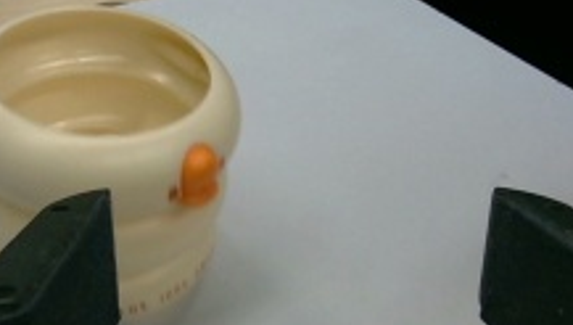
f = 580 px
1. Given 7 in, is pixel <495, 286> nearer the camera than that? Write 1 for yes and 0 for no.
1
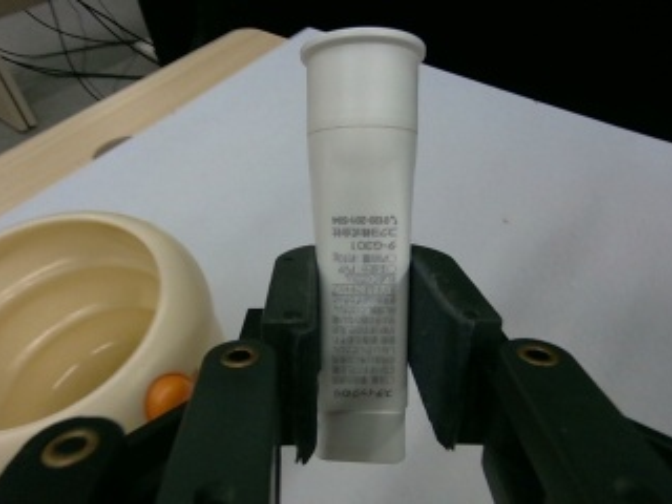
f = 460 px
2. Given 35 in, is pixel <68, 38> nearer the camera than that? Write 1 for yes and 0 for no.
0
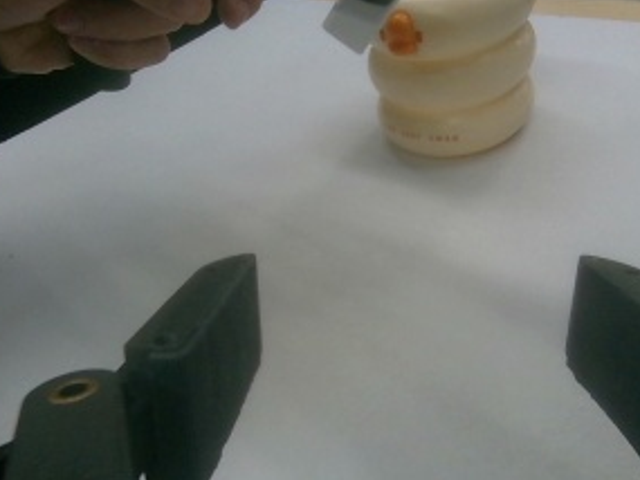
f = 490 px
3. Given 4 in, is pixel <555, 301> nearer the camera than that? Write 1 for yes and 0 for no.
0
